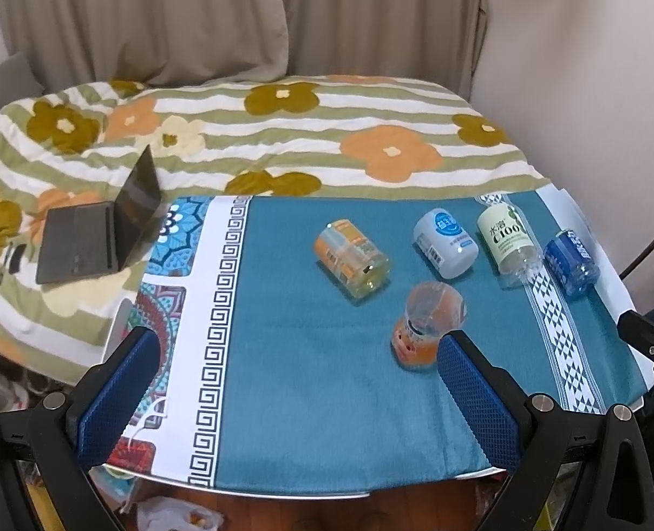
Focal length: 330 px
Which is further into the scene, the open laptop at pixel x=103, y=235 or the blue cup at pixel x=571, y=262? The open laptop.
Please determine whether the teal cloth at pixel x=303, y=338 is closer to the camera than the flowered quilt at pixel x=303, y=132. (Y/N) Y.
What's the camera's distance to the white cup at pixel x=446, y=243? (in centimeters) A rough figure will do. Around 39 centimeters.
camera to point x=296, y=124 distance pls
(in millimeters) Around 971 millimeters.
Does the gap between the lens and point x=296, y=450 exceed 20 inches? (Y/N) N.
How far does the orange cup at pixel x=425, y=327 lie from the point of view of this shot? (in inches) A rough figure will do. Around 11 inches.
